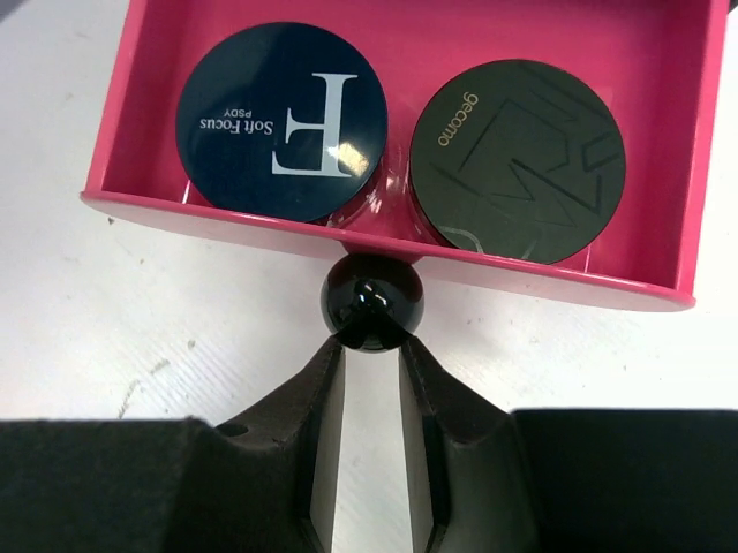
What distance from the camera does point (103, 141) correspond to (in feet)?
0.43

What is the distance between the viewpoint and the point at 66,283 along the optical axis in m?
0.28

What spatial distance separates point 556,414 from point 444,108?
11.4cm

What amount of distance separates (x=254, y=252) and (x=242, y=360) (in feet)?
0.21

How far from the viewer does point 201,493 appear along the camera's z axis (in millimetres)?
42

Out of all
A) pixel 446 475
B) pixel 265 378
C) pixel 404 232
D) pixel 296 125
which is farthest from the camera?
pixel 265 378

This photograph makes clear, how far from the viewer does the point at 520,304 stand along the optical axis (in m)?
0.27

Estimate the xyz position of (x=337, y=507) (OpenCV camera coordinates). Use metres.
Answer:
(-0.021, 0.126, 0.249)

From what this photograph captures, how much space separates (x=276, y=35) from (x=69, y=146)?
0.24 meters

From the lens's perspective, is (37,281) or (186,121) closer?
(186,121)

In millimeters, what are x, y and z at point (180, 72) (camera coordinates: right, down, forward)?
(-66, -71, 153)

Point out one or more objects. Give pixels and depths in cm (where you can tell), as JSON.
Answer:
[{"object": "pink drawer", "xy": [173, 207]}, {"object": "black round compact", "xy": [519, 161], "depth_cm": 12.9}, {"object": "blue round compact", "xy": [283, 121], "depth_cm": 12.6}]

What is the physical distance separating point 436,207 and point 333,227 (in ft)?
0.10

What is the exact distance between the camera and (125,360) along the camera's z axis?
0.27m

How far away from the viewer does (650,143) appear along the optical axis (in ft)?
0.49

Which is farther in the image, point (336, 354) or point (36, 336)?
point (36, 336)

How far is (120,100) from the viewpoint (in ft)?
0.43

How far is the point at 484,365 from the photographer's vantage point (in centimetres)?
26.6
